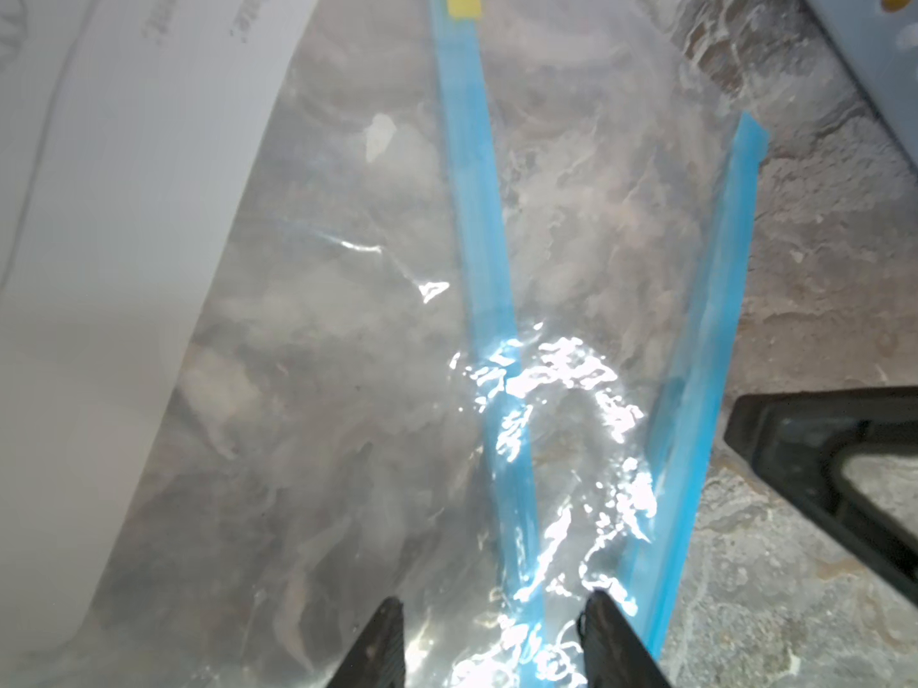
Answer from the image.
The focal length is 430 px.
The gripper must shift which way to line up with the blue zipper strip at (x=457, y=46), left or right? left
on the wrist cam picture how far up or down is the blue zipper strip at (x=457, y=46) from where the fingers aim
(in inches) 4.3 up
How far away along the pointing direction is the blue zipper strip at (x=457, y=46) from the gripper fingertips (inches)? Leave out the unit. 3.2
